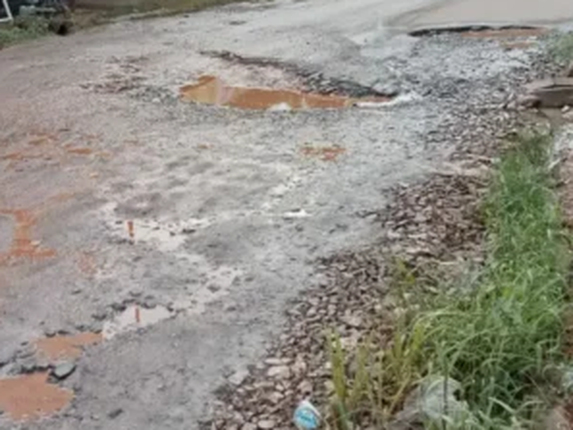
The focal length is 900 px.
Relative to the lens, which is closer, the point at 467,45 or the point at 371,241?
the point at 371,241

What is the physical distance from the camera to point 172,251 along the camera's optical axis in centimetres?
473

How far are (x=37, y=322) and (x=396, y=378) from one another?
164 centimetres

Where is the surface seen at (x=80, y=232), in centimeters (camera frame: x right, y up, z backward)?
(-115, -10, -500)

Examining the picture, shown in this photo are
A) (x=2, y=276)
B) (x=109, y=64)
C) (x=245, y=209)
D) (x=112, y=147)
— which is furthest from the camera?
(x=109, y=64)

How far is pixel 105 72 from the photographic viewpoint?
1019cm

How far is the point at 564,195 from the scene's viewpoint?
17.9 feet

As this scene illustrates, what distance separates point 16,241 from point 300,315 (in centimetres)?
177

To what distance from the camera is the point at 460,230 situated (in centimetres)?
504

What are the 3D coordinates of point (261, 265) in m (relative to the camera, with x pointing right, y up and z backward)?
(-0.13, -0.25, -4.56)

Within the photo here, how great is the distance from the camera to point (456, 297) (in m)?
3.90

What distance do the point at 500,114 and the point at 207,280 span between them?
420 cm

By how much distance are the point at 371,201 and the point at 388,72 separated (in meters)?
4.64

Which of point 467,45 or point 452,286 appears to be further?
point 467,45

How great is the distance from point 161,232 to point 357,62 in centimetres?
602

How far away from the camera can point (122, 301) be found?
13.6 ft

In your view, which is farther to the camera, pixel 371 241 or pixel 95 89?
pixel 95 89

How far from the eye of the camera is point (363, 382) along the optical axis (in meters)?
3.13

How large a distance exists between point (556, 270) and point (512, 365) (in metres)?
0.96

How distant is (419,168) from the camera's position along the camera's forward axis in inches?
244

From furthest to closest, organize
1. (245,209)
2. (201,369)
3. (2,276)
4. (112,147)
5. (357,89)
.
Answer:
(357,89), (112,147), (245,209), (2,276), (201,369)

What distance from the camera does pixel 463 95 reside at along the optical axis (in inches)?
337

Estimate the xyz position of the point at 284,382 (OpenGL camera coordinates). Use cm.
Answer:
(-1, -64, -345)
